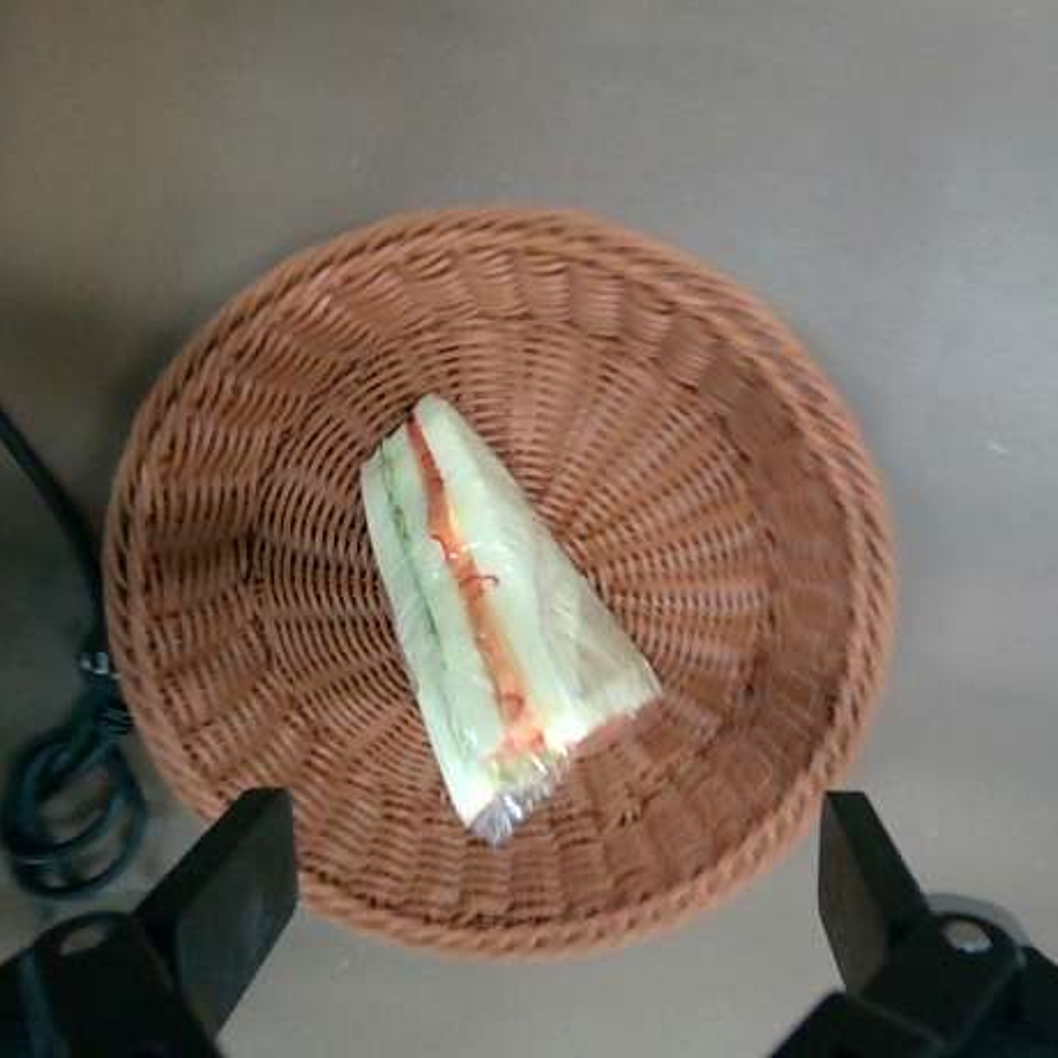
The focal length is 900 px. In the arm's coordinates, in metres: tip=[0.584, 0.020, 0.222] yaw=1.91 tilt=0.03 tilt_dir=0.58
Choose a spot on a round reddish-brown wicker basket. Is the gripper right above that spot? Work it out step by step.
Round reddish-brown wicker basket: pixel (764, 439)
Going straight down, the gripper lands at: (594, 550)
Error right in the picture ≈ 0.066 m
Error up in the picture ≈ 0.045 m
Picture right, in the arm's axes = (cos(yaw), sin(yaw)) = (cos(1.91), sin(1.91)) = (-0.333, 0.943)
Picture up, in the arm's axes = (-sin(yaw), cos(yaw)) = (-0.943, -0.333)
Move = error right * picture right + error up * picture up = 0.066 * (-0.333, 0.943) + 0.045 * (-0.943, -0.333) = (-0.064, 0.047) m
Target = tip + move = (0.584, 0.020) + (-0.064, 0.047) = (0.520, 0.067) m
Distance to move = sqrt((-0.064)^2 + 0.047^2) = 0.079 m
Lined up (within 0.02 m)? 0.079 >= 0.02, so no
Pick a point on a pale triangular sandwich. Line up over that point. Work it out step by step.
Pale triangular sandwich: pixel (494, 628)
Going straight down, the gripper lands at: (594, 550)
Error right in the picture ≈ -0.030 m
Error up in the picture ≈ -0.006 m
Picture right, in the arm's axes = (cos(yaw), sin(yaw)) = (cos(1.91), sin(1.91)) = (-0.333, 0.943)
Picture up, in the arm's axes = (-sin(yaw), cos(yaw)) = (-0.943, -0.333)
Move = error right * picture right + error up * picture up = -0.030 * (-0.333, 0.943) + (-0.006) * (-0.943, -0.333) = (0.016, -0.026) m
Target = tip + move = (0.584, 0.020) + (0.016, -0.026) = (0.600, -0.006) m
Distance to move = sqrt(0.016^2 + (-0.026)^2) = 0.031 m
Lined up before the move (within 0.02 m)? 0.031 >= 0.02, so no
